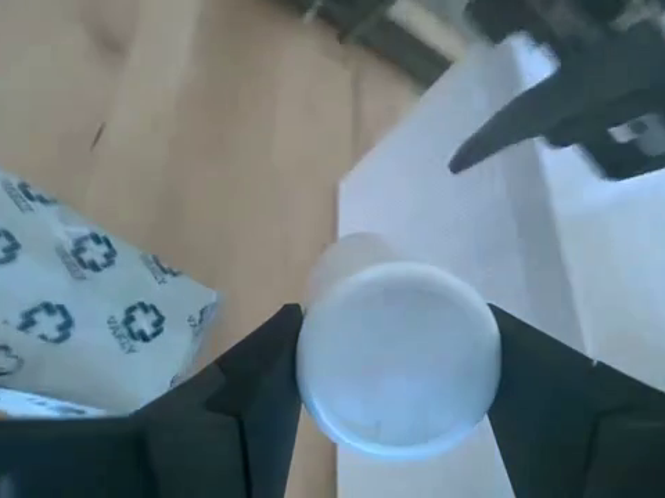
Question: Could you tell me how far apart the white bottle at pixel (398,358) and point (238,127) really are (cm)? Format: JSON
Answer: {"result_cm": 34.1}

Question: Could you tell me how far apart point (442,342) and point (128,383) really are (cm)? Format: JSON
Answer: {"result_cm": 20.5}

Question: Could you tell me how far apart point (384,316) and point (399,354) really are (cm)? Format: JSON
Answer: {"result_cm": 0.8}

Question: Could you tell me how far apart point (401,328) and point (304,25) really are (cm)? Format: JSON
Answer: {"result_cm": 47.9}

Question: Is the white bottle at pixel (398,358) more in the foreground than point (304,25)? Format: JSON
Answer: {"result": true}

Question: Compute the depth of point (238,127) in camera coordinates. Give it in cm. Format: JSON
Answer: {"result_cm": 38.9}

